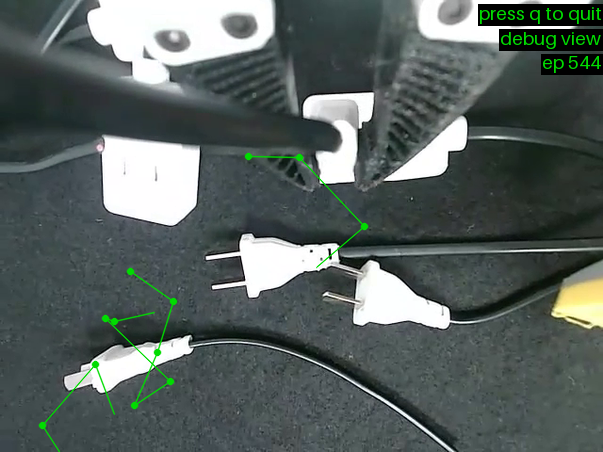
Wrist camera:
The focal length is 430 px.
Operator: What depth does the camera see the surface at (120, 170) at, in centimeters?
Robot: About 15.2 cm from the camera.
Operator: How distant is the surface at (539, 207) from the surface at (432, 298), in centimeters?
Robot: ~5.3 cm
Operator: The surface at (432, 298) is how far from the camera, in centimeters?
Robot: About 17.7 cm.
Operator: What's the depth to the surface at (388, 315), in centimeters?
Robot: 16.5 cm.
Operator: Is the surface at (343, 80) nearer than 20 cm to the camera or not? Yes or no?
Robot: yes
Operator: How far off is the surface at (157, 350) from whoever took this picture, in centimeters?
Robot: It's 18.3 cm away.
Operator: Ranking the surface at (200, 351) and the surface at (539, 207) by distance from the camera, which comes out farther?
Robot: The surface at (200, 351), I'd say.
